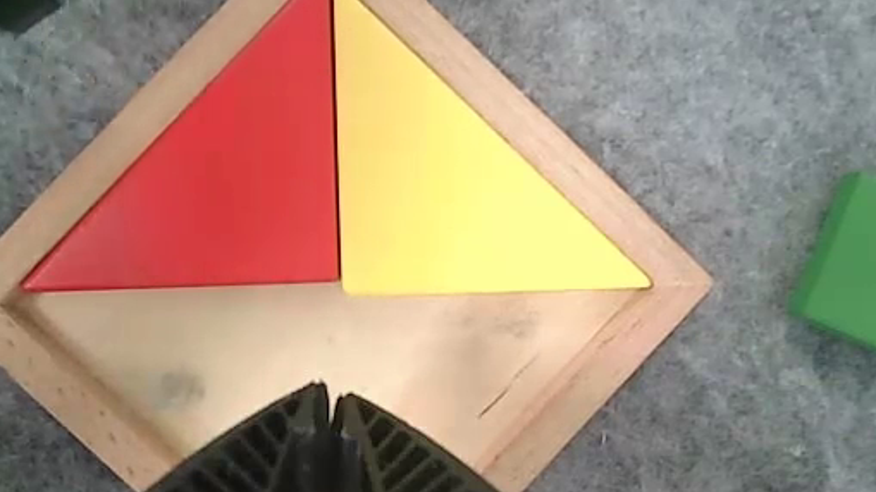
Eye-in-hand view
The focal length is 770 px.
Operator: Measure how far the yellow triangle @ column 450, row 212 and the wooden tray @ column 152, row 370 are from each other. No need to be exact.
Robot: Close to 8 centimeters.
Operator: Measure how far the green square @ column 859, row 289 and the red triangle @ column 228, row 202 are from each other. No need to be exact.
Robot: Close to 14 centimeters.
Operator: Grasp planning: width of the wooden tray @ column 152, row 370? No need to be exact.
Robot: Somewhere near 12 centimeters.
